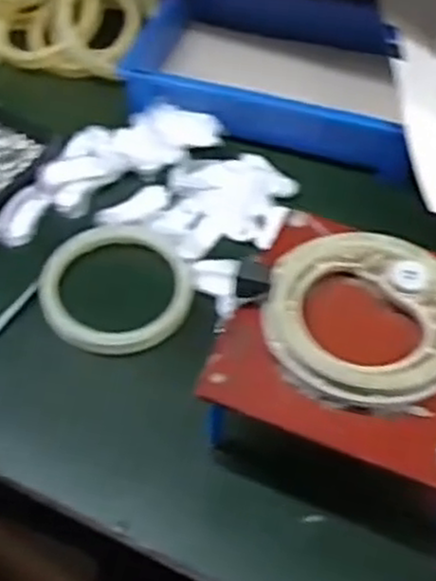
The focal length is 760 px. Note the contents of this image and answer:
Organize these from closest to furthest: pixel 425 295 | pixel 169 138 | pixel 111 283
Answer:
pixel 425 295 < pixel 111 283 < pixel 169 138

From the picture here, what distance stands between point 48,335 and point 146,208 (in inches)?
6.15

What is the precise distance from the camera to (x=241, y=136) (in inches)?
29.47

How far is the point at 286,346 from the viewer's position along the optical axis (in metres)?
0.491

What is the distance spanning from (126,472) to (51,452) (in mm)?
58

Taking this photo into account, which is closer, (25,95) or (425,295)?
(425,295)

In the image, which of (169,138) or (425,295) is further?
(169,138)

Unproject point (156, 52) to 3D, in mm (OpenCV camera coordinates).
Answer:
(-66, -256, 808)

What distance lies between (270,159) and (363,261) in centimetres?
23.3

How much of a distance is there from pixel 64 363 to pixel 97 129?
10.40 inches

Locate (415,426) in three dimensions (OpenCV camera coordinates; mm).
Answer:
(121, 84, 479)

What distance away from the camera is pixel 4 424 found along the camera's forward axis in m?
0.566

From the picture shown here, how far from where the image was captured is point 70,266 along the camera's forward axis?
0.653 meters

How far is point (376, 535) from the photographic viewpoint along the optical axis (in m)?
0.562

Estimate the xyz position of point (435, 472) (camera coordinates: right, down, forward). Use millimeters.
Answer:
(128, 108, 460)

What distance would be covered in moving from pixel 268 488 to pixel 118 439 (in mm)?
120

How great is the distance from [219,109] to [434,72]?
0.202 metres

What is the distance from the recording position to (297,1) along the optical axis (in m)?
0.966

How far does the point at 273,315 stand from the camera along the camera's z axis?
50.9 centimetres

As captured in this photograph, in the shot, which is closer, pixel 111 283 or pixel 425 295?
pixel 425 295

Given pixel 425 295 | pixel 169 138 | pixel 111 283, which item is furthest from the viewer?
pixel 169 138

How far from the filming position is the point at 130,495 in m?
0.545

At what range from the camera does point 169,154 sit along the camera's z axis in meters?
0.760
